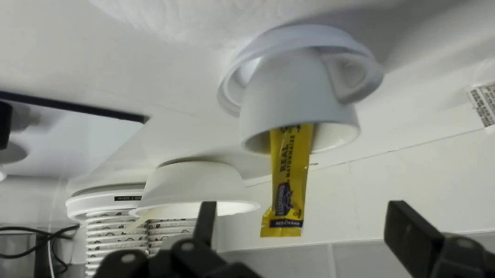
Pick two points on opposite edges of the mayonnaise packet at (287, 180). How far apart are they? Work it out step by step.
True span ≈ 1.9 cm
Opposite edges: (271, 179), (306, 182)
Span in pixels = √((306 − 271)² + (182 − 179)²) = 35 px
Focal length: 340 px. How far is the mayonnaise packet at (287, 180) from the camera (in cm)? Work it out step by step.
Depth = focal length × true span / span in pixels = 340 × 1.9 / 35 = 18.5 cm
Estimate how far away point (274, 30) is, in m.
0.16
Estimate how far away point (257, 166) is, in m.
0.43
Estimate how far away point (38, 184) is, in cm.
44.5
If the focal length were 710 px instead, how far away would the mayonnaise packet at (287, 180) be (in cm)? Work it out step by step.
Depth = focal length × true span / span in pixels = 710 × 1.9 / 35 = 38.5 cm
